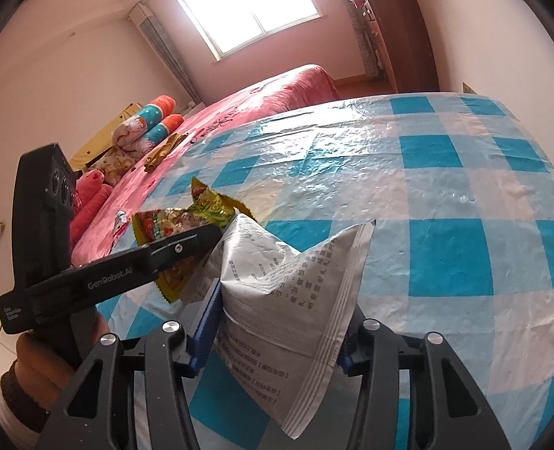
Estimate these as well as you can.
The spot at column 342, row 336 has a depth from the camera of 69 millimeters.
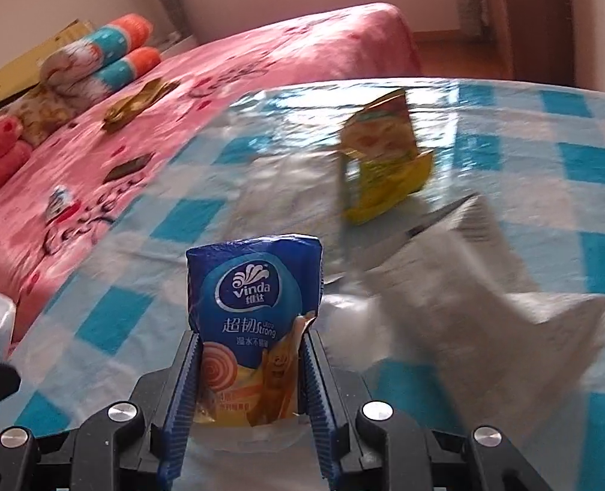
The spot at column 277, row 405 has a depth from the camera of 106 millimeters.
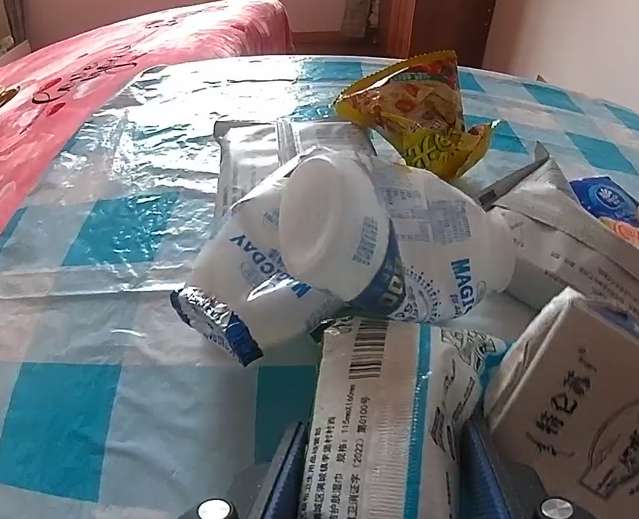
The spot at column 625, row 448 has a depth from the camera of 80 millimeters.
